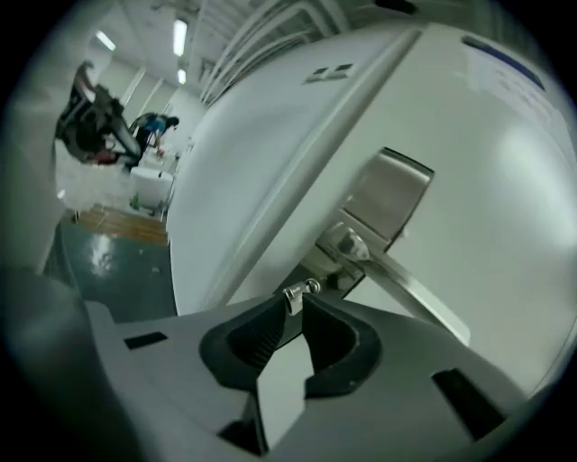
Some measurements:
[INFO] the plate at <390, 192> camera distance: 14 centimeters
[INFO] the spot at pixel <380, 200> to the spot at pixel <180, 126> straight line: 453 centimeters
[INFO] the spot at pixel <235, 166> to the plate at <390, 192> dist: 52 centimeters
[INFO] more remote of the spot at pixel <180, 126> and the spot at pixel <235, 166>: The spot at pixel <180, 126>
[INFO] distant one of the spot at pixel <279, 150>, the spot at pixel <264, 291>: The spot at pixel <279, 150>
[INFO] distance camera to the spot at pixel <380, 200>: 15 centimeters
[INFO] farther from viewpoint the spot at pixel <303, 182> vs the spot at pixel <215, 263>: The spot at pixel <215, 263>
